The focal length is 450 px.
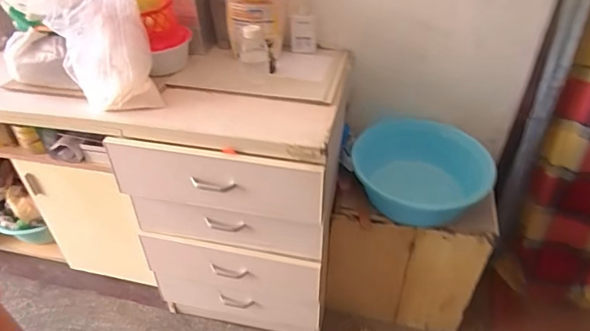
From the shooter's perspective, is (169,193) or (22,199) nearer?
(169,193)

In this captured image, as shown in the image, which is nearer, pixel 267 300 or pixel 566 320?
pixel 267 300

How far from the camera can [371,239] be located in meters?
1.200

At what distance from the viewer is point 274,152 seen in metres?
0.928

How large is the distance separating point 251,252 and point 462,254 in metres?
0.534

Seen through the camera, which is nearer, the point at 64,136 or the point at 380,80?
the point at 64,136

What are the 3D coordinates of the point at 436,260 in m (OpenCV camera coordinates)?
(0.373, 0.250, 1.188)

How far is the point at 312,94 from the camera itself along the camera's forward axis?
3.359 ft

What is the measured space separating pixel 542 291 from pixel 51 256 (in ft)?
5.249

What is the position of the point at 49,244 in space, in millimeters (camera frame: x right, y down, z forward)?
(-821, 263, 1509)

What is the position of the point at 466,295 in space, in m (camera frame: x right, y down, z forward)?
(0.469, 0.357, 1.238)

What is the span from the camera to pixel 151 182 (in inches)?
40.13

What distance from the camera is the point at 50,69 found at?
1.005 meters

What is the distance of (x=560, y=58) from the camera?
103.5 cm

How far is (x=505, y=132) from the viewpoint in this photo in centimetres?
123.3

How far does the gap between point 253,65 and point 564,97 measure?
756mm

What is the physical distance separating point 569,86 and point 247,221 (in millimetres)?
820

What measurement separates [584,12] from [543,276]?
79.8 cm

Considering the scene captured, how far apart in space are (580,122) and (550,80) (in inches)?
5.83

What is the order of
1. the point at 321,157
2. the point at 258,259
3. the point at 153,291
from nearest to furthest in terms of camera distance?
the point at 321,157, the point at 258,259, the point at 153,291

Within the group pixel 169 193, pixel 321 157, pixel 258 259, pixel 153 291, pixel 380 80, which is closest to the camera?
pixel 321 157

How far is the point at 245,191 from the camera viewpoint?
98.2 centimetres

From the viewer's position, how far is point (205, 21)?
121.3cm
